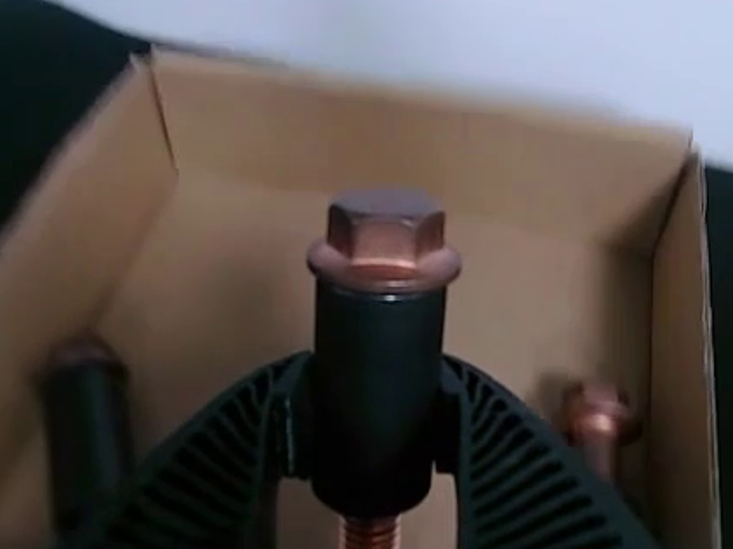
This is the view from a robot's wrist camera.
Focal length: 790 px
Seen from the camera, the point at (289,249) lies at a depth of 263 mm.
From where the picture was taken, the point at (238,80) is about 245 mm away.
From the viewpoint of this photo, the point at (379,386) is 111 mm away.
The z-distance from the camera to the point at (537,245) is 254 mm.
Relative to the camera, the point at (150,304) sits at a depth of 257 mm.
